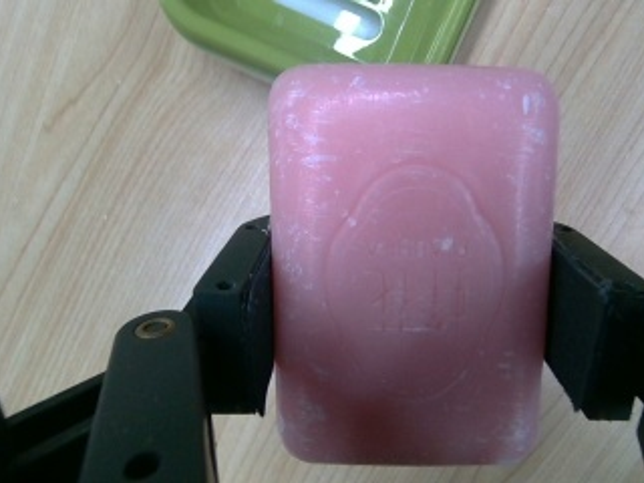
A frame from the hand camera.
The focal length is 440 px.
In camera coordinates, the spot at pixel (242,69) has a depth of 134 millimetres.
Behind the spot at pixel (431,101), at a greater camera distance, sits the spot at pixel (33,137), by 114 millimetres.
Seen from the camera, the spot at pixel (151,323) lies at a depth of 73 millimetres.
From the viewpoint of this photo, the spot at pixel (105,65) is 172 millimetres away.
In the real scene, the spot at pixel (33,137) and the spot at pixel (151,323) are separated by 149 millimetres, point to point.
The camera's distance to the spot at pixel (496,421) comes out to 74 millimetres.
